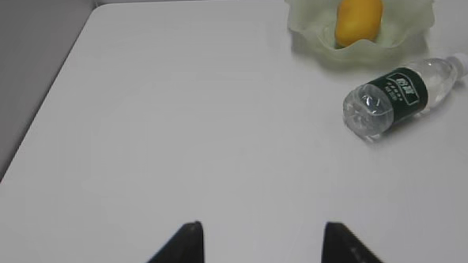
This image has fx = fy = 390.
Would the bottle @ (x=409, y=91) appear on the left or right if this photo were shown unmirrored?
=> right
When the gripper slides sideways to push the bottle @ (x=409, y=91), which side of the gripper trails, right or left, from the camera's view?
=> left
